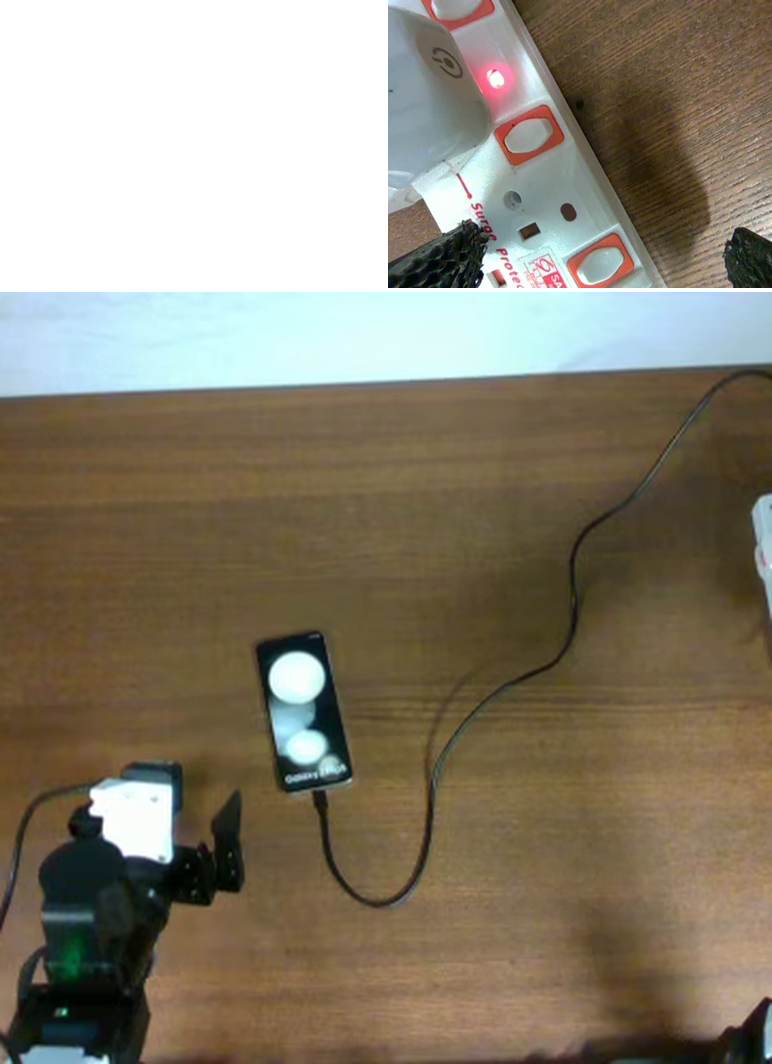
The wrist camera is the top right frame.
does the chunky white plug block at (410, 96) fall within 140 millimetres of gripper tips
yep

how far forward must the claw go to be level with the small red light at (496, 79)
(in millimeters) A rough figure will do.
23

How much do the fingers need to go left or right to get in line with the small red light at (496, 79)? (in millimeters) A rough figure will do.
41 to the left

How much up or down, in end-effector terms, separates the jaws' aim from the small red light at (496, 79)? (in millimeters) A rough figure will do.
53 up

